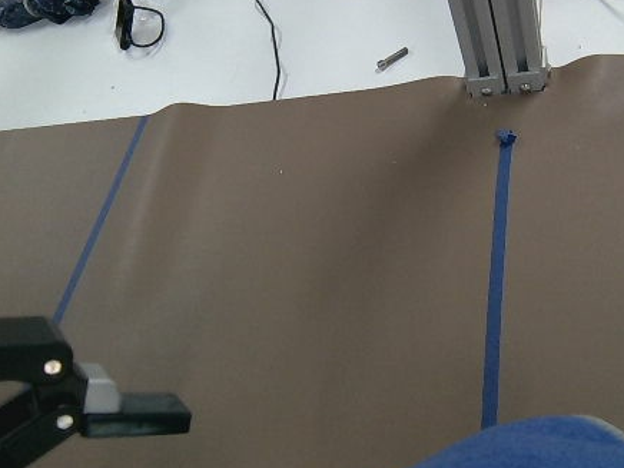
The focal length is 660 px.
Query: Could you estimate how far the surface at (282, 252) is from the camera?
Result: 568 millimetres.
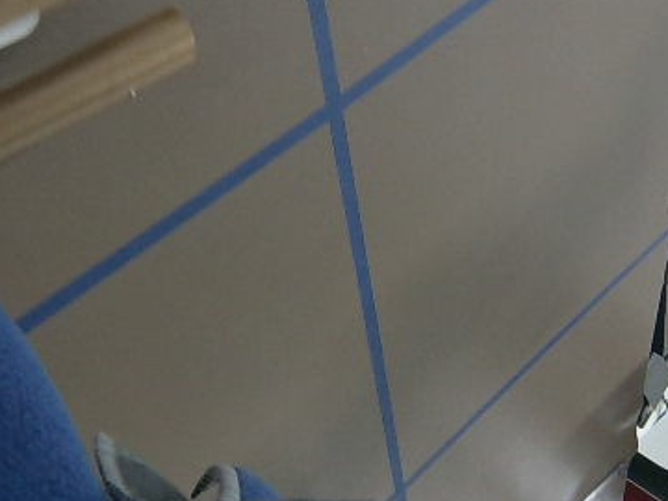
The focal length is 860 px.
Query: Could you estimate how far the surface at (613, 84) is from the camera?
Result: 616 millimetres.
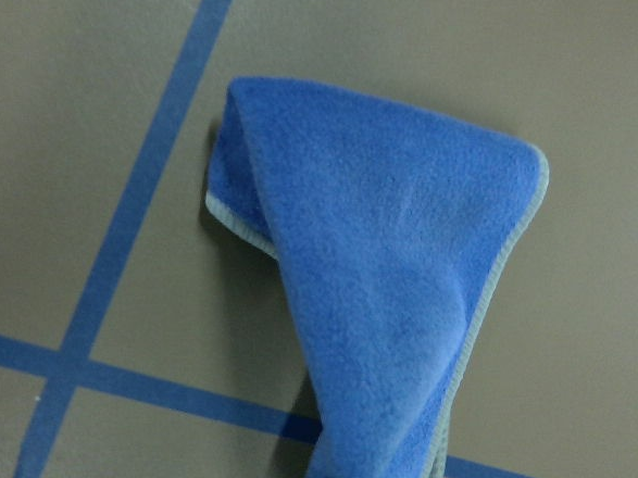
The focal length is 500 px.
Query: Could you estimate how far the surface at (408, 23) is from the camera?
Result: 232 millimetres.
